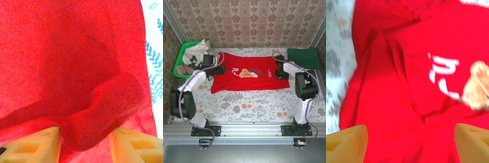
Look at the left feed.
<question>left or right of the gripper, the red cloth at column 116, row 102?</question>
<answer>right</answer>
